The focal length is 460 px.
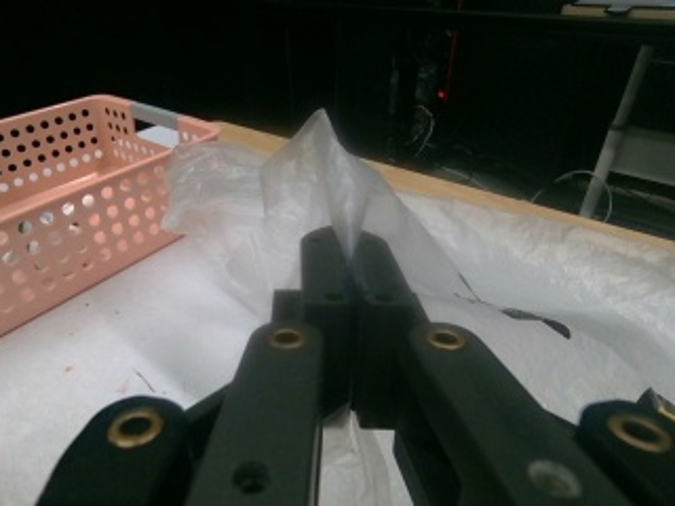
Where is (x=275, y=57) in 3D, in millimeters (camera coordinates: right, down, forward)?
(-191, -594, 1381)

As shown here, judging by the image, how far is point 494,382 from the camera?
62 mm

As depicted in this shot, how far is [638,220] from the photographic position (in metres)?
1.537

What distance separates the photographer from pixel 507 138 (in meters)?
1.744

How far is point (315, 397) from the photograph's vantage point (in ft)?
0.193

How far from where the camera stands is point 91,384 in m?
0.260

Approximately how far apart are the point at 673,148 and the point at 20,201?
1595 mm

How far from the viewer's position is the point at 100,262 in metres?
0.331

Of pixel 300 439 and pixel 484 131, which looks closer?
pixel 300 439

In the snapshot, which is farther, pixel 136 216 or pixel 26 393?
pixel 136 216

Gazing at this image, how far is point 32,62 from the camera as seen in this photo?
0.969m

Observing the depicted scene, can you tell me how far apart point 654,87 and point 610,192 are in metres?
0.330

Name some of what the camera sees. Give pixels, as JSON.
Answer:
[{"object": "crumpled clear plastic bag", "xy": [332, 180]}]

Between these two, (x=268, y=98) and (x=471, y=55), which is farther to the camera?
(x=471, y=55)

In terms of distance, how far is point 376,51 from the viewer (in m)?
1.541

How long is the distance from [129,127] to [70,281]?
214 millimetres

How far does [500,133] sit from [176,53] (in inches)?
46.41

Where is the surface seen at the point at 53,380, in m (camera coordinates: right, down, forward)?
(-0.170, 0.077, 0.262)
